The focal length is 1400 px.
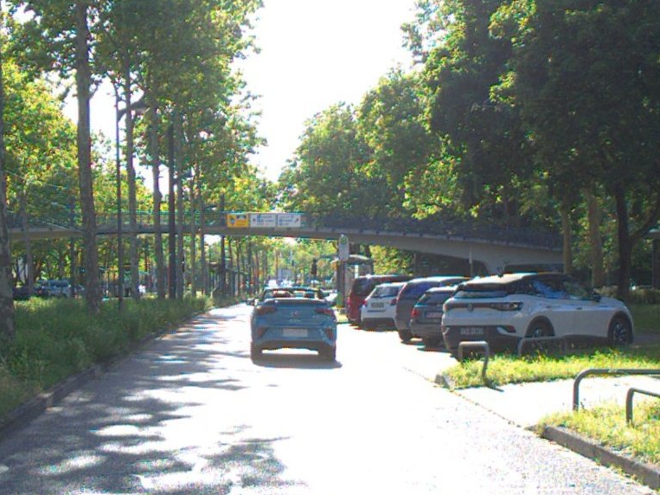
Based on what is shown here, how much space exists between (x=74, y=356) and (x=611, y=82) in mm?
15569

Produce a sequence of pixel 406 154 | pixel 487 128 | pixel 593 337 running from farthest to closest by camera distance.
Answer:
pixel 406 154 → pixel 487 128 → pixel 593 337

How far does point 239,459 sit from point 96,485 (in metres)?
1.95

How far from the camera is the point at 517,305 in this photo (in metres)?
25.6

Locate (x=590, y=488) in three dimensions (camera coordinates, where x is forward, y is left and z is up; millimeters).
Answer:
(10898, -2011, -1781)

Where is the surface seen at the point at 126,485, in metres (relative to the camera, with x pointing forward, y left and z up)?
(10.46, 1.54, -1.71)

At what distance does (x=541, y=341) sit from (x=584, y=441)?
12700 millimetres

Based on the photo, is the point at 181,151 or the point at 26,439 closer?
the point at 26,439

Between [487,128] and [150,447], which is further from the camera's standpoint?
[487,128]

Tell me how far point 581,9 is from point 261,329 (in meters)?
13.9

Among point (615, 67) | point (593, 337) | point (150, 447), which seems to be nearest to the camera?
point (150, 447)

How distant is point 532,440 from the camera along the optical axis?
558 inches

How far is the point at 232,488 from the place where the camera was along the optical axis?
34.2 feet

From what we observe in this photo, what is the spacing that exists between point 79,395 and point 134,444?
18.5 ft

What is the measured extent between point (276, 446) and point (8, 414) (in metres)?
2.99

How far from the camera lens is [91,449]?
12.7 meters

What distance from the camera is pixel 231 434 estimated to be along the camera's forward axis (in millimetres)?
14067

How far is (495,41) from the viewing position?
135ft

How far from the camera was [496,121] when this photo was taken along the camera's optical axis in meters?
40.9

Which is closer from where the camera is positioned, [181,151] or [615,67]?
[615,67]

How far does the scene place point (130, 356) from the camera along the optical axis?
95.1 ft

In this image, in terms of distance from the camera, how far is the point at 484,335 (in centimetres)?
2565

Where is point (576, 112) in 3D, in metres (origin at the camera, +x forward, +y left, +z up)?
(33.34, -5.80, 3.02)
